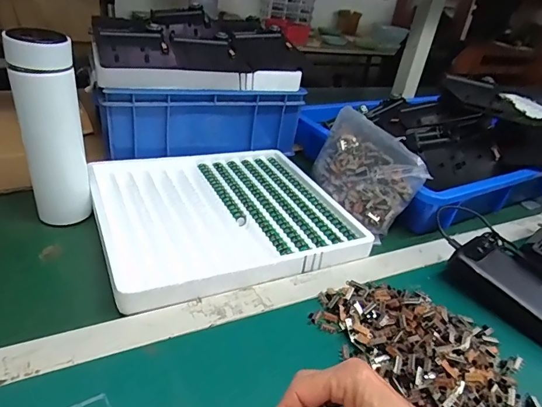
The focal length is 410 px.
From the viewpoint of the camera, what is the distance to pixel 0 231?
0.50 metres

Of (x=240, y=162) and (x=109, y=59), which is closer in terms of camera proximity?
(x=109, y=59)

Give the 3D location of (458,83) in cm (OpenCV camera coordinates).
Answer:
(31.5, -20.0, 68.3)

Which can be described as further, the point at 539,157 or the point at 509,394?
the point at 539,157

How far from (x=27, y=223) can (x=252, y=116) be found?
372 millimetres

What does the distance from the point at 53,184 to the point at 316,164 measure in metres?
0.39

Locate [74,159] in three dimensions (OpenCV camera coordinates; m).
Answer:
(-0.242, -0.053, 0.500)

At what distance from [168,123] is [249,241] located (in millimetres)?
254

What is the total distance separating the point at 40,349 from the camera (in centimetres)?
35.4

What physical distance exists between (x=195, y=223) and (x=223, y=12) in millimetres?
1968

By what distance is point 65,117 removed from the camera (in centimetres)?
47.3

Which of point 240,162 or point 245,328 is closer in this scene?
point 245,328

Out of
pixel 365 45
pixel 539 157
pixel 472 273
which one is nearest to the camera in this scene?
pixel 472 273

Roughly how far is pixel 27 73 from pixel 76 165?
11.7cm

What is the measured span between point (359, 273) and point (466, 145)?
32.7 cm

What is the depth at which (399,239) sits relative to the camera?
1.954 feet

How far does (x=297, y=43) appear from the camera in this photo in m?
2.41

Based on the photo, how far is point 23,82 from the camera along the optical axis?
0.43 metres

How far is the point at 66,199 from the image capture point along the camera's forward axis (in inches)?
19.99

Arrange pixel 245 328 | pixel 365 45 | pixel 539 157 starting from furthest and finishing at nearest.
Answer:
pixel 365 45
pixel 539 157
pixel 245 328

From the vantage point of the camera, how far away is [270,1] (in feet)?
8.17

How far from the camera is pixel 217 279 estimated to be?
0.43 m

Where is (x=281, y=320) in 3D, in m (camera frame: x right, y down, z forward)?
(0.011, 0.120, 0.420)
